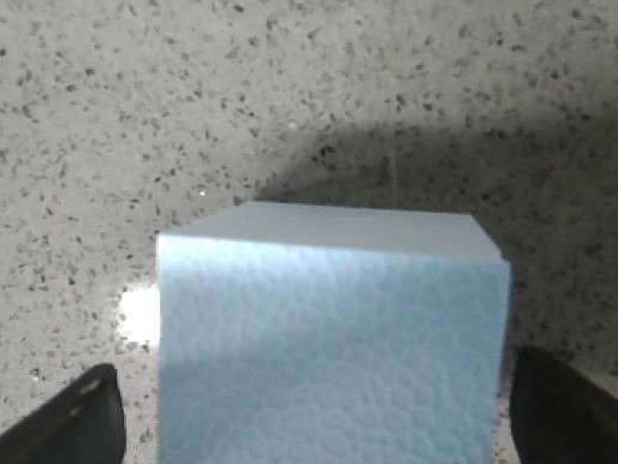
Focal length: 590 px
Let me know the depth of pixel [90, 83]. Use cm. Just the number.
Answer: 17
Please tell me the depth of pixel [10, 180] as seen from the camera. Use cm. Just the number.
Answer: 17
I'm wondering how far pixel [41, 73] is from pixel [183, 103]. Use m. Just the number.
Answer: 0.04
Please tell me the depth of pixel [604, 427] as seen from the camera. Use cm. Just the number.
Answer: 8
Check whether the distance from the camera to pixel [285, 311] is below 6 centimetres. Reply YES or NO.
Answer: NO
